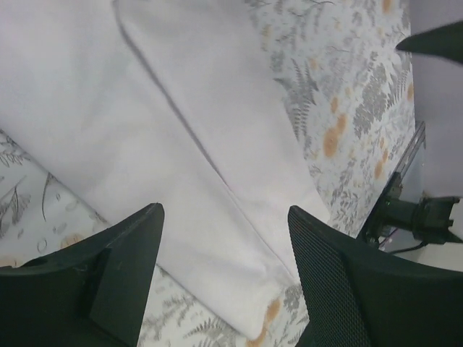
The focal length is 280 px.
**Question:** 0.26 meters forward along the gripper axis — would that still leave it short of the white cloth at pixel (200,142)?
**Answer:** no

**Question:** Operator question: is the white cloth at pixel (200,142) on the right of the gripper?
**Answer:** no

